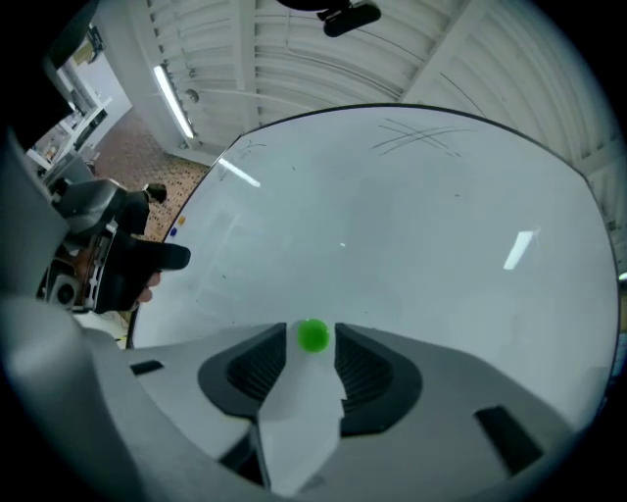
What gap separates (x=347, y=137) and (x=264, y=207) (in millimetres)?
197

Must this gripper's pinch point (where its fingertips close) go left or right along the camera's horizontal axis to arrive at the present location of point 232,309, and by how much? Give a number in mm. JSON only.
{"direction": "left", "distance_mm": 96}

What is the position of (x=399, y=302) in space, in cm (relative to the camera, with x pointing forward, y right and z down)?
(11.5, 7.4, 4.6)

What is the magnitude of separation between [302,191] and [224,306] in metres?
0.192

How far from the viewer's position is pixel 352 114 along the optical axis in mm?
272

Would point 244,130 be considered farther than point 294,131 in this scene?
Yes

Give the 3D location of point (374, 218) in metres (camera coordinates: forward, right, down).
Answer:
(0.153, 0.066, -0.034)

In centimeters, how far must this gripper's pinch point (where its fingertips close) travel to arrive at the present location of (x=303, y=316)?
3.3

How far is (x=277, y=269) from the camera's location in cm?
16.7

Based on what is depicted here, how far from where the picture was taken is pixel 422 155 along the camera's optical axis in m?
0.165

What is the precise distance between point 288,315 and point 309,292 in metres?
0.032

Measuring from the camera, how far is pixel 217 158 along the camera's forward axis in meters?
2.377

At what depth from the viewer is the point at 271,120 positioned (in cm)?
152.1

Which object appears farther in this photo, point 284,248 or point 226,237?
point 226,237

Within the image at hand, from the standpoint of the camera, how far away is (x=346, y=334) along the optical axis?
82 millimetres

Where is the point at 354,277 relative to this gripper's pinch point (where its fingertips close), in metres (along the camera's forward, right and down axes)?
(0.030, 0.045, -0.026)

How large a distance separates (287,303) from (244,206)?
0.188 m

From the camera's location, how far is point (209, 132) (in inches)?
77.21

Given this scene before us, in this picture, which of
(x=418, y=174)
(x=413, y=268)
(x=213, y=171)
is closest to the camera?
(x=413, y=268)

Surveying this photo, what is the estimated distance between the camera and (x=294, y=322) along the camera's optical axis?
13.7 cm

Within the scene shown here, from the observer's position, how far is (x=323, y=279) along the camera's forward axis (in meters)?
0.145

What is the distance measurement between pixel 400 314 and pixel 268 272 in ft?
0.470

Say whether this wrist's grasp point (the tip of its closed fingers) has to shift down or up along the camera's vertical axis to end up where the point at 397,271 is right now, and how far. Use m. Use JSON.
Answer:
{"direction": "up", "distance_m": 0.033}

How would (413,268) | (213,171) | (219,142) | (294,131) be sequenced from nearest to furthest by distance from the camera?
(413,268) < (294,131) < (213,171) < (219,142)

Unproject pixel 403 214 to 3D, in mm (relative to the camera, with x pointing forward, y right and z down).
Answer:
(144, 96, -38)

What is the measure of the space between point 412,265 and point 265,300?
155 millimetres
